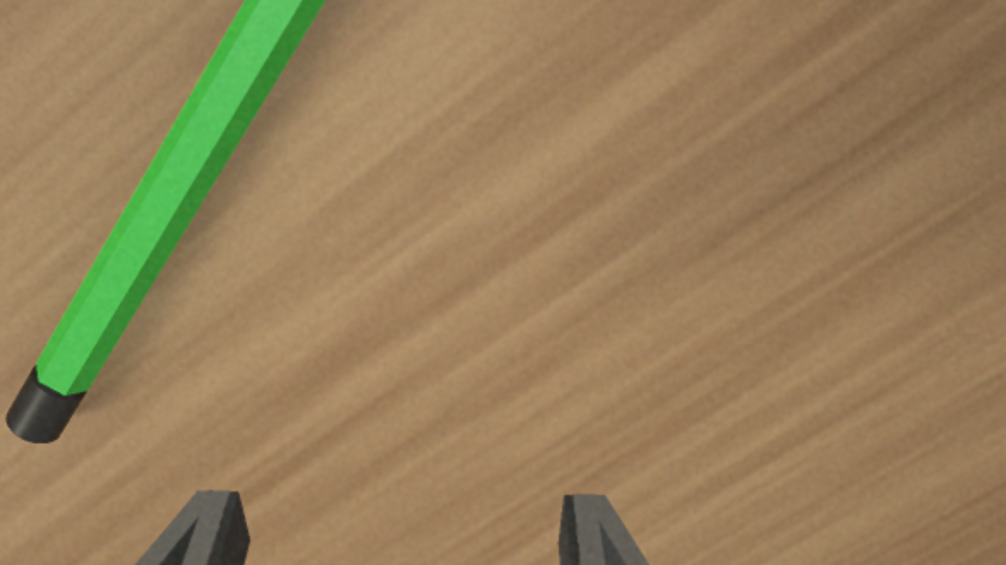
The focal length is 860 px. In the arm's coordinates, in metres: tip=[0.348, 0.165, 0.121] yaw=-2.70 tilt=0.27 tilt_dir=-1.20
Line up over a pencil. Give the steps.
Pencil: at (192, 154)
Going straight down, the gripper lands at: (415, 386)
Offset right in the image ≈ -0.036 m
Offset up in the image ≈ 0.049 m
Image right, in the arm's axes = (cos(yaw), sin(yaw)) = (cos(-2.70), sin(-2.70)) = (-0.904, -0.427)
Image up, in the arm's axes = (-sin(yaw), cos(yaw)) = (0.427, -0.904)
Move = offset right × image right + offset up × image up = -0.036 × (-0.904, -0.427) + 0.049 × (0.427, -0.904) = (0.053, -0.029) m
Target = tip + move = (0.348, 0.165) + (0.053, -0.029) = (0.401, 0.136) m
Length of the move = √(0.053² + (-0.029)²) = 0.060 m
Lined up before moving (within 0.02 m)? 0.060 ≥ 0.02, so no
